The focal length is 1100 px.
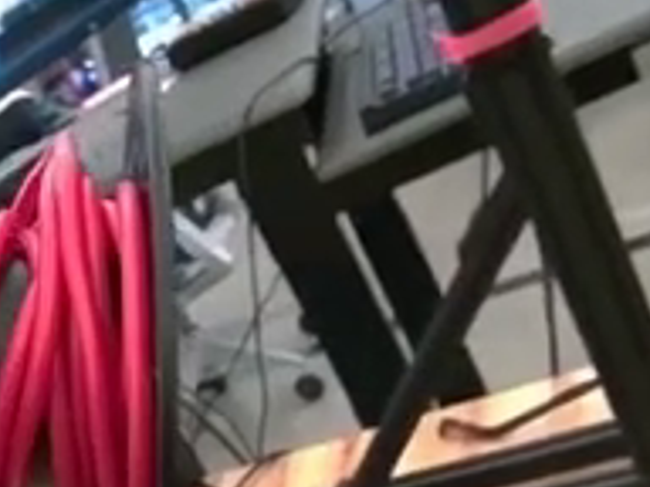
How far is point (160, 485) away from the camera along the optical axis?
99 millimetres

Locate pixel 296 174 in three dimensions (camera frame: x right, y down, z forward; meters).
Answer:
(-0.034, -0.069, 1.157)

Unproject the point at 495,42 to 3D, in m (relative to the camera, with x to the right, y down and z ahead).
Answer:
(0.085, -0.104, 0.634)

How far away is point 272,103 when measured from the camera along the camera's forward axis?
114.6 cm

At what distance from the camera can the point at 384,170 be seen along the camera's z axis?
45.08 inches

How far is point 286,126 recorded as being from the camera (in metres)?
1.14

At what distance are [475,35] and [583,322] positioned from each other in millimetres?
185

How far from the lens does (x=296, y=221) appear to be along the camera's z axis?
1181 millimetres

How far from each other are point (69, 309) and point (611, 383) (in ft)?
2.11

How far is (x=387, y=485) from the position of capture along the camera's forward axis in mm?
838

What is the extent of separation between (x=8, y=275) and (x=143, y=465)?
26mm

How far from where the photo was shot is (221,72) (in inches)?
55.46

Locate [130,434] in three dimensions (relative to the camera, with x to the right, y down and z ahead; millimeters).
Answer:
(-18, 18, 101)

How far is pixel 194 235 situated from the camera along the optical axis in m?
2.65

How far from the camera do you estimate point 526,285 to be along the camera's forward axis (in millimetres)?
2871
